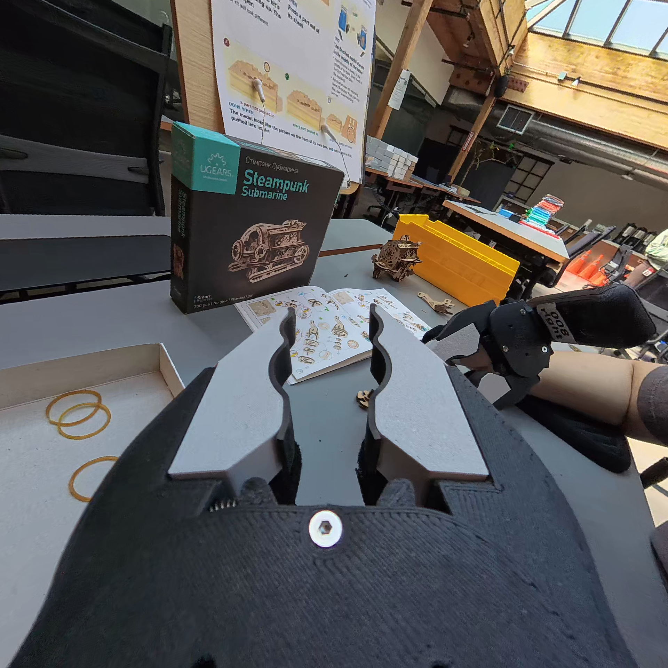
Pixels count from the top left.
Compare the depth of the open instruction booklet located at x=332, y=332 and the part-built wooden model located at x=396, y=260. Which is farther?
That would be the part-built wooden model.
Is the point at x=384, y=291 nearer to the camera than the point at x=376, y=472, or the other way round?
The point at x=376, y=472 is nearer the lens.
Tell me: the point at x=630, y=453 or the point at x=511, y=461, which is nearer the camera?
The point at x=511, y=461 is closer to the camera.
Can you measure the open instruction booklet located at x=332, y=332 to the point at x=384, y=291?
About 23.3 cm, straight-line.
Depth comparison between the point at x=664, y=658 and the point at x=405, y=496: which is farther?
The point at x=664, y=658, it's more distant.
